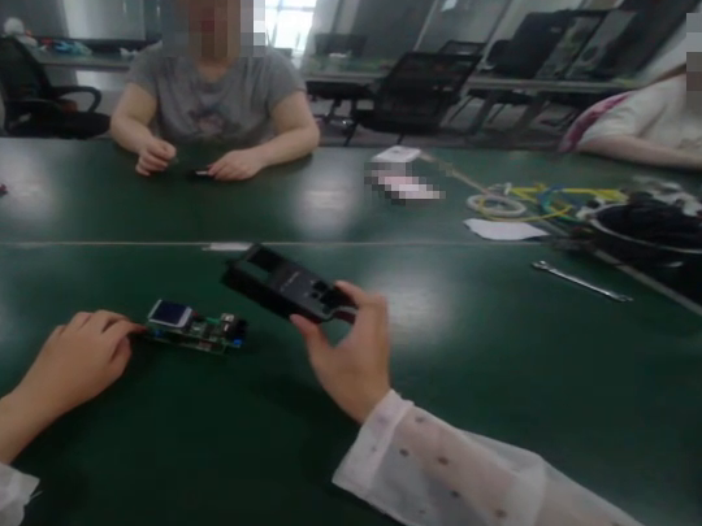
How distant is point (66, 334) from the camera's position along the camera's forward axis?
302 mm

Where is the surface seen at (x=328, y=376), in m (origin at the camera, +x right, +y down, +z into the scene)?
(-0.015, 0.122, 0.330)

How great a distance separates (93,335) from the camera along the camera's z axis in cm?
30.6

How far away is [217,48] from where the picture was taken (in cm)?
102.0

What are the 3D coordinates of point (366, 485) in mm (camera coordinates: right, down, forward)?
(14, 205, 278)

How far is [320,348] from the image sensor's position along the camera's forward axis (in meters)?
0.34

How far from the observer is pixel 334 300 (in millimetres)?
365

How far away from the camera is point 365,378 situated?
1.069 feet

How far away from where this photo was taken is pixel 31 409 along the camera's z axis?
0.732ft

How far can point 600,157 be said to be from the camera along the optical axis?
5.299ft

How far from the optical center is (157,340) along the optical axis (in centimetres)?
36.2
